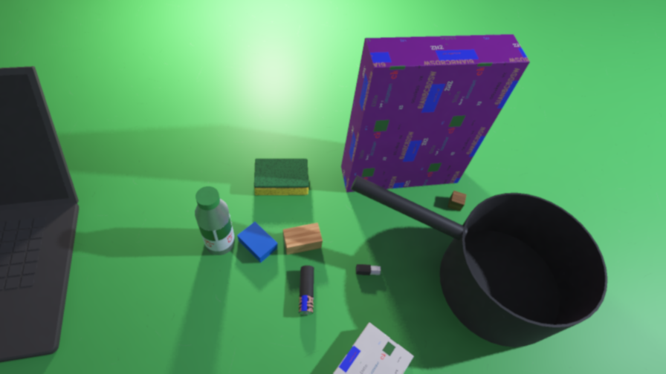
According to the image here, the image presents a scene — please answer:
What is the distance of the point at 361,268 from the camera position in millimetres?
666

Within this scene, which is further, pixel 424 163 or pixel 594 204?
pixel 594 204

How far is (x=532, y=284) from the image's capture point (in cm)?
68.8

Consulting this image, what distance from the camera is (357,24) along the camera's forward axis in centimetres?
102.5

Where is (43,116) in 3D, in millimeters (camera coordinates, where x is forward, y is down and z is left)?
(616, -101, 413)

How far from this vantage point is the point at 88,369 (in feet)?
1.854

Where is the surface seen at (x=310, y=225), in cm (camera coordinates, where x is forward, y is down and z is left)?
(68.4, 6.2, 3.6)

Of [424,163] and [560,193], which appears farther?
[560,193]

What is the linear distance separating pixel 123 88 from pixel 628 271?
0.972 meters

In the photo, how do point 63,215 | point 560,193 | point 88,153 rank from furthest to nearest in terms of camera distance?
point 560,193
point 88,153
point 63,215

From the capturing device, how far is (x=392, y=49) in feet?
1.786

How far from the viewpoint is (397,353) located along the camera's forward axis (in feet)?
1.919

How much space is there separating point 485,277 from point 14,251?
0.711m

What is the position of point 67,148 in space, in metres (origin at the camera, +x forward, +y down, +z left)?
(0.753, -0.067, 0.464)

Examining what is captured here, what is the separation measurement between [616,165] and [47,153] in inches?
39.61

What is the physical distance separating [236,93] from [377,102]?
1.281 ft

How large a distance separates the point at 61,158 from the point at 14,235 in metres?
0.134

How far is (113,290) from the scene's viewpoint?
2.049ft

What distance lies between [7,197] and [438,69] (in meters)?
0.660

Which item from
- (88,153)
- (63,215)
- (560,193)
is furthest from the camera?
(560,193)

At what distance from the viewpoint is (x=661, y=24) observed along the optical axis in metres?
1.146

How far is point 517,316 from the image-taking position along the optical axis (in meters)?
0.540
